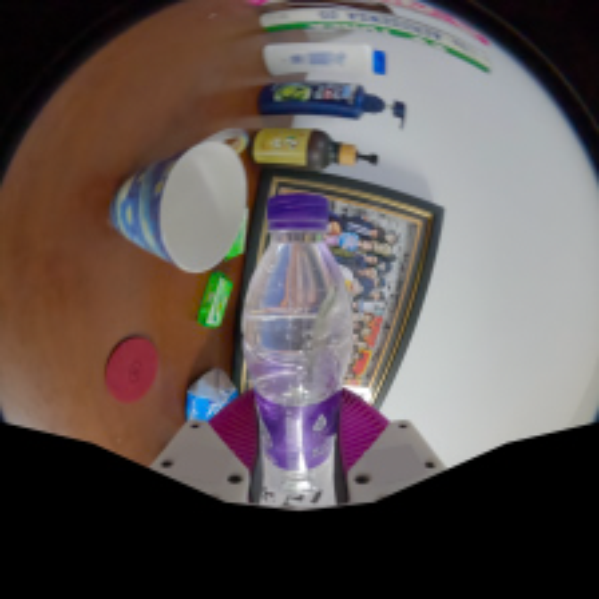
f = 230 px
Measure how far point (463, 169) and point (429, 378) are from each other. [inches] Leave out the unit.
20
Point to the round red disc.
(135, 367)
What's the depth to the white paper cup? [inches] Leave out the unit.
5
